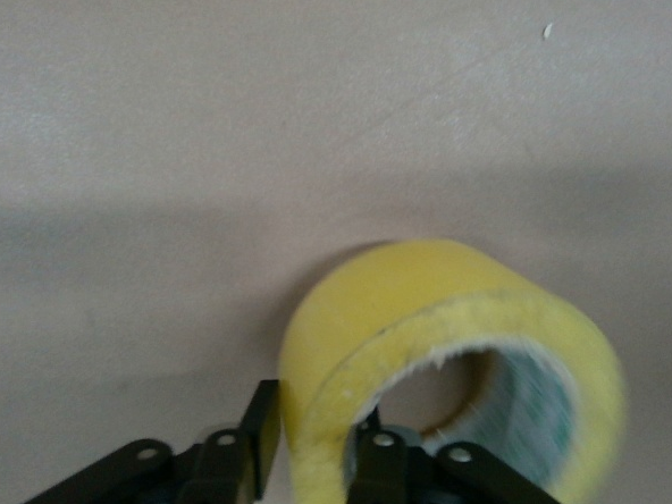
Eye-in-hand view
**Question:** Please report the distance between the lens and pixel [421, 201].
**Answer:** 17.5 centimeters.

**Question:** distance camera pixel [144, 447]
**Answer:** 11.0 centimeters.

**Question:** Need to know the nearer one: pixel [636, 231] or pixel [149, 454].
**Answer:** Pixel [149, 454].

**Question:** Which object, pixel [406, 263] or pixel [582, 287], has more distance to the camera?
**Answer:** Pixel [582, 287].

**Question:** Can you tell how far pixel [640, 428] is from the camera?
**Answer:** 20.6 centimeters.

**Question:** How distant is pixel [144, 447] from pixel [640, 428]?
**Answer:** 21.9 centimeters.

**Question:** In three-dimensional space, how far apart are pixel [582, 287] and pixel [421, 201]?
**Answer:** 8.3 centimeters.

